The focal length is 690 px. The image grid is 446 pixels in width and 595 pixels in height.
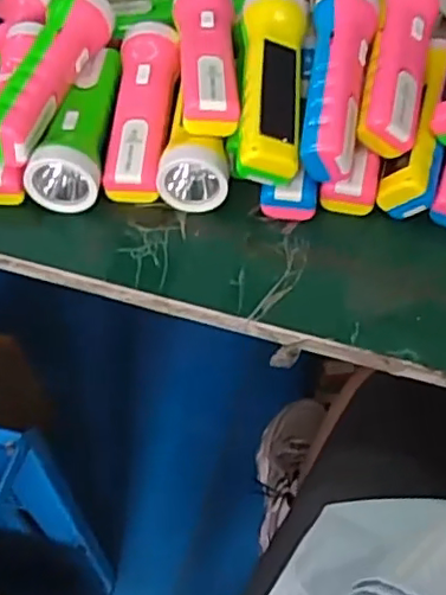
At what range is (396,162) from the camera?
516 millimetres

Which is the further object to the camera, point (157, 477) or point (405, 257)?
point (157, 477)

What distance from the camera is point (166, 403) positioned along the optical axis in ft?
4.603

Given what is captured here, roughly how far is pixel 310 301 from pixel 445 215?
0.405 feet

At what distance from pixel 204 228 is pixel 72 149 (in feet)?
0.362

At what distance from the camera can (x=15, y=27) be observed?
57.3 cm

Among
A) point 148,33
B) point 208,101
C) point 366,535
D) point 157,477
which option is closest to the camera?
point 366,535

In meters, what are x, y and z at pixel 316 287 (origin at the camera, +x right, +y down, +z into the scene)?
(0.068, -0.008, 0.495)

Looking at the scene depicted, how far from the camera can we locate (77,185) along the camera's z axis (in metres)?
0.515

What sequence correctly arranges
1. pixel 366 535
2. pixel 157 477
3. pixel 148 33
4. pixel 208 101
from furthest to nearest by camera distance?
1. pixel 157 477
2. pixel 148 33
3. pixel 208 101
4. pixel 366 535

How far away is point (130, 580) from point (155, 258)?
863mm

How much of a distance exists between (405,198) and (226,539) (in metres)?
0.909

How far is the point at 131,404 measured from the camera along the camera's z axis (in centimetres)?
139.3

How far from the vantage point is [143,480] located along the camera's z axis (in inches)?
53.56

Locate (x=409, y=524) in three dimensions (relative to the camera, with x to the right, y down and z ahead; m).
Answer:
(0.122, 0.147, 0.445)

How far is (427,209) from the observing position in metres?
0.505

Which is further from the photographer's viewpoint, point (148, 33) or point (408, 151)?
point (148, 33)

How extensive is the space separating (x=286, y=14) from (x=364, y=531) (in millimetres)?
380

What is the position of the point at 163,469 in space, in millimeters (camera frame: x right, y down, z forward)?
(-114, 338, 1380)

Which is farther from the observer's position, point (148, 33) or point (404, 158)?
point (148, 33)

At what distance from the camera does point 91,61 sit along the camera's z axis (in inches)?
22.72

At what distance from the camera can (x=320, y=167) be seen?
49.1cm

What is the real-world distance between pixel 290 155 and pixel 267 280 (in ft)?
0.296
